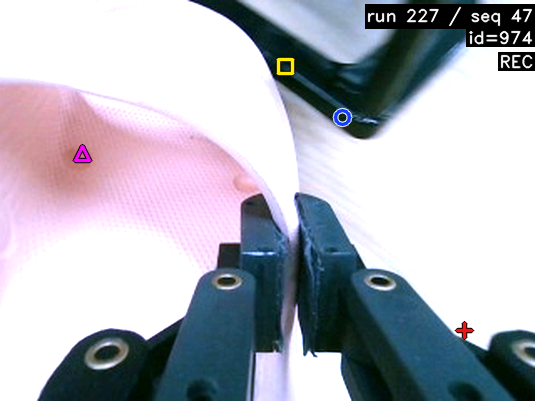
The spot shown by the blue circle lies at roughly 203 millimeters from the camera.
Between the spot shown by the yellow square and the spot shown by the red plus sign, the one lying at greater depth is the spot shown by the yellow square.
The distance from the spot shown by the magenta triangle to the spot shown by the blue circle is 133 millimeters.
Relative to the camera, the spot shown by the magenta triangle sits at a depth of 156 millimeters.
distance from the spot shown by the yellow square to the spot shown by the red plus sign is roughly 162 millimeters
